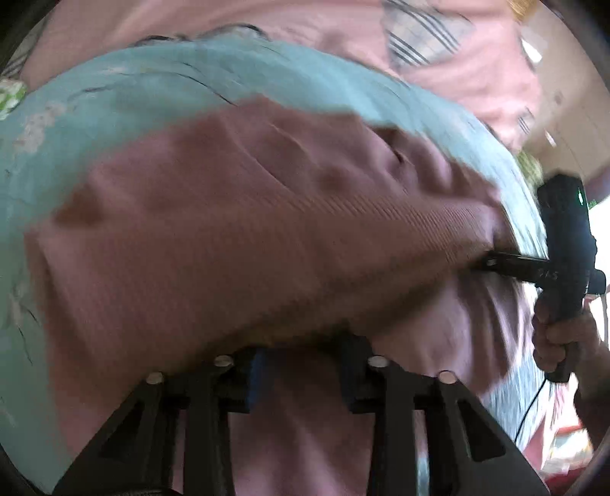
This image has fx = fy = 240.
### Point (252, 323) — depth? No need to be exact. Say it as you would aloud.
Ninety-five millimetres.

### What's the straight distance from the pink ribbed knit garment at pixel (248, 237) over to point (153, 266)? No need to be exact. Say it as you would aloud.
Forty-three millimetres.

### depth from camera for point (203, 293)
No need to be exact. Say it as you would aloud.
Eighty-nine millimetres.

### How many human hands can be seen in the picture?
One hand

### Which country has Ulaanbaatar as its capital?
Ulaanbaatar is the capital of Mongolia.

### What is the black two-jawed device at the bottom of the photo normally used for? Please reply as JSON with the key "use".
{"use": "gripping and picking up objects"}

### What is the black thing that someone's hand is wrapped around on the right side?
A black handheld device with a grip

